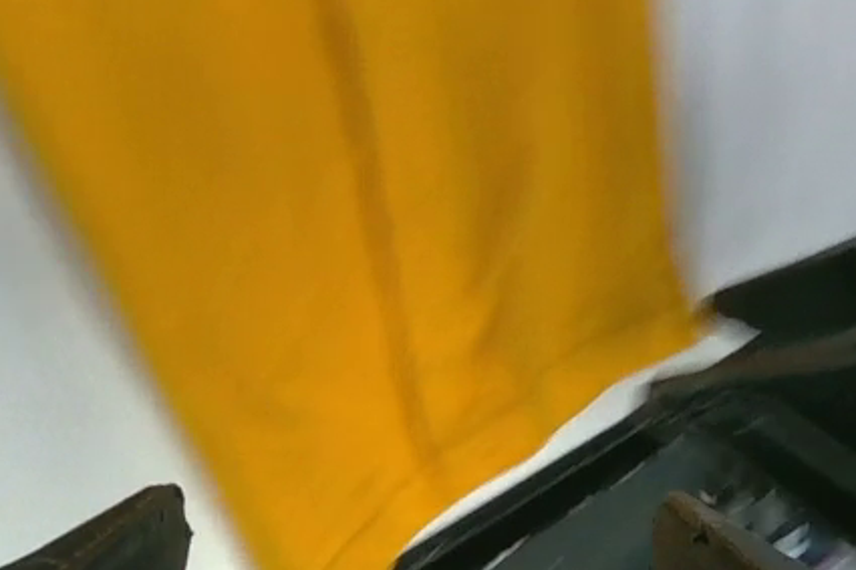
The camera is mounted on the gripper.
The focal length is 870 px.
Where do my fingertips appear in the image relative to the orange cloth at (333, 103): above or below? Below.
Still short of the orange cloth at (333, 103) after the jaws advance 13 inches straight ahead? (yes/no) No.
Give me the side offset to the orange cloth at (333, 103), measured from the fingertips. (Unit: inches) Left: 0.8 inches.
